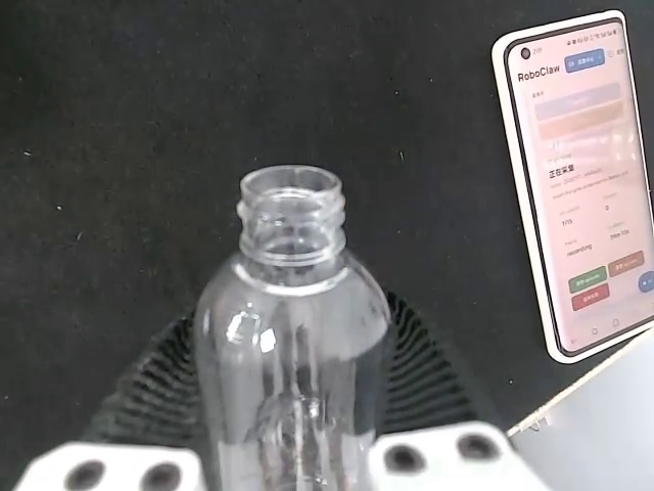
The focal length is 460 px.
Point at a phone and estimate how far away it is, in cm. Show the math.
Location: (582, 185)
Edge pixels: (555, 22), (615, 343)
Apparent span = √((615 - 555)² + (343 - 22)²) = 327 px
Physical span ≈ 16.4 cm
Distance = focal length × physical span / apparent span = 460 × 16.4 / 327 = 23.1 cm
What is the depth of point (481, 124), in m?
0.21
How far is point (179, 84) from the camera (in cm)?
17.8
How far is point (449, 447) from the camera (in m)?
0.08
